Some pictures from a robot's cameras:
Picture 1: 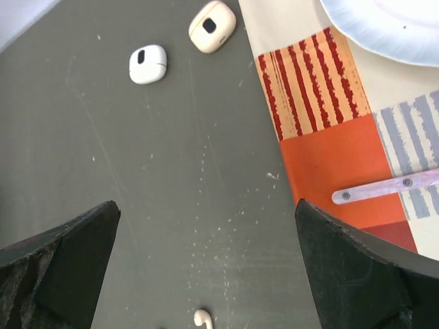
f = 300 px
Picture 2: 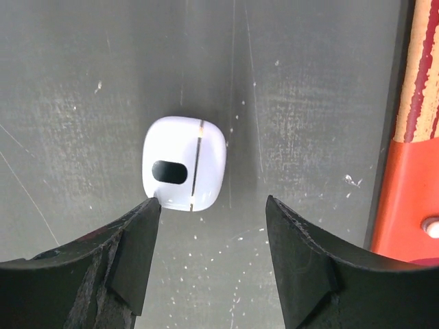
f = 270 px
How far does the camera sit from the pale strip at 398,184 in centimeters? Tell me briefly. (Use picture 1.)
Approximately 24.0 cm.
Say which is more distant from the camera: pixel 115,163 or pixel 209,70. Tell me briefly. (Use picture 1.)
Pixel 115,163, by depth.
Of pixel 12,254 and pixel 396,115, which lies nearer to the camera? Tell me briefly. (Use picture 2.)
The nearer one is pixel 396,115.
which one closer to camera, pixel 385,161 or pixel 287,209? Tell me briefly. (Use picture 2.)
Closer: pixel 287,209
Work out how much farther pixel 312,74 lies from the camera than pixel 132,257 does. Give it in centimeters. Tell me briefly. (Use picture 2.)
It's 4.5 cm farther away.
